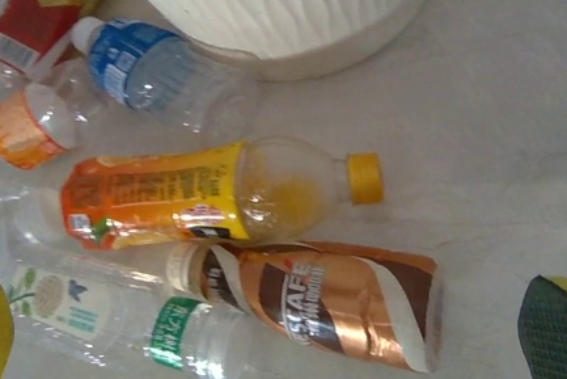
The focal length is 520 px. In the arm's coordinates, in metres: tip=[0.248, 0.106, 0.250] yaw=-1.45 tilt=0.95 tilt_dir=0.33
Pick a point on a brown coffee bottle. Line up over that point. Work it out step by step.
Brown coffee bottle: at (329, 302)
Spot straight below the gripper: (371, 344)
Gap right in the image ≈ -0.019 m
Gap up in the image ≈ 0.019 m
Image right, in the arm's axes = (cos(yaw), sin(yaw)) = (cos(-1.45), sin(-1.45)) = (0.121, -0.993)
Image up, in the arm's axes = (-sin(yaw), cos(yaw)) = (0.993, 0.121)
Move = gap right · image right + gap up · image up = -0.019 · (0.121, -0.993) + 0.019 · (0.993, 0.121) = (0.017, 0.021) m
Target = tip + move = (0.248, 0.106) + (0.017, 0.021) = (0.265, 0.127) m
Length of the move = √(0.017² + 0.021²) = 0.027 m
Lined up before moving (within 0.02 m)? 0.027 ≥ 0.02, so no
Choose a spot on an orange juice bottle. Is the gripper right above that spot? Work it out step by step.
Orange juice bottle: at (211, 190)
Spot straight below the gripper: (371, 344)
Gap right in the image ≈ -0.084 m
Gap up in the image ≈ 0.085 m
Image right, in the arm's axes = (cos(yaw), sin(yaw)) = (cos(-1.45), sin(-1.45)) = (0.121, -0.993)
Image up, in the arm's axes = (-sin(yaw), cos(yaw)) = (0.993, 0.121)
Move = gap right · image right + gap up · image up = -0.084 · (0.121, -0.993) + 0.085 · (0.993, 0.121) = (0.074, 0.094) m
Target = tip + move = (0.248, 0.106) + (0.074, 0.094) = (0.322, 0.200) m
Length of the move = √(0.074² + 0.094²) = 0.120 m
Lined up (within 0.02 m)? 0.120 ≥ 0.02, so no
